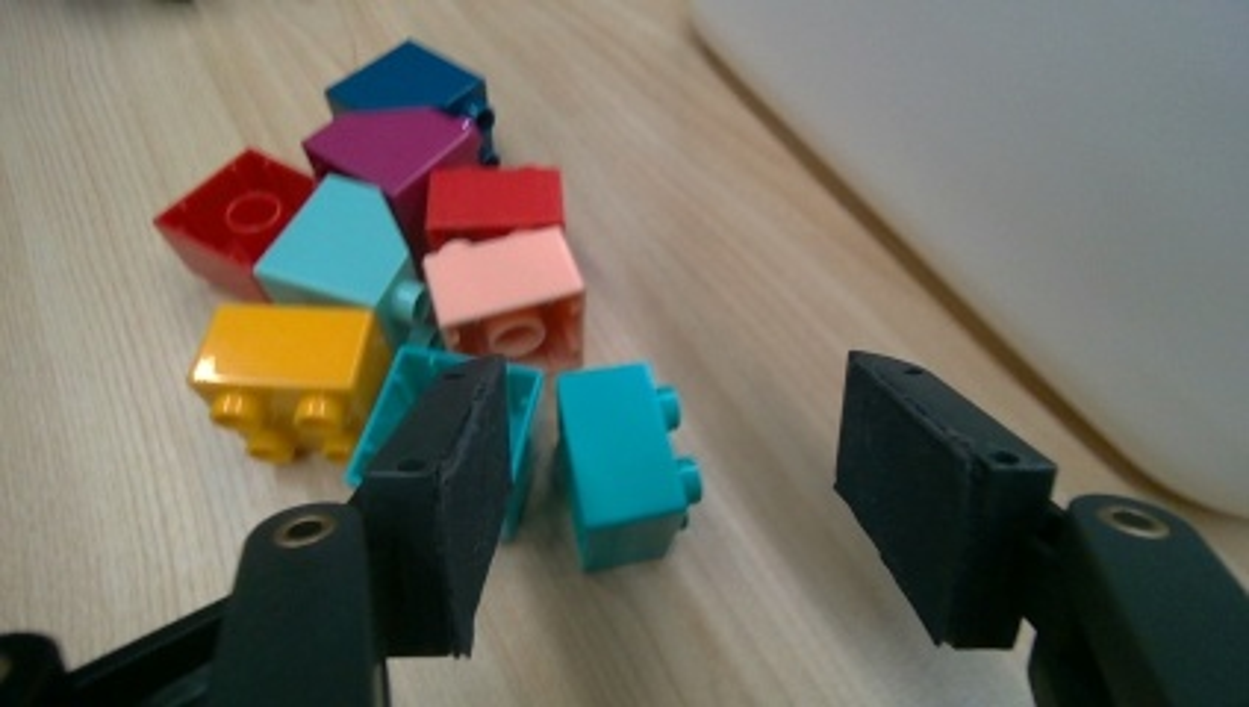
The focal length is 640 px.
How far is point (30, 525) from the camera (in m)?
0.133
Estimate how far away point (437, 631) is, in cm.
7.2
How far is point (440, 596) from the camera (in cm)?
7.0
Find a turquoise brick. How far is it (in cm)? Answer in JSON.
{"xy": [634, 484], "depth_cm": 11.4}
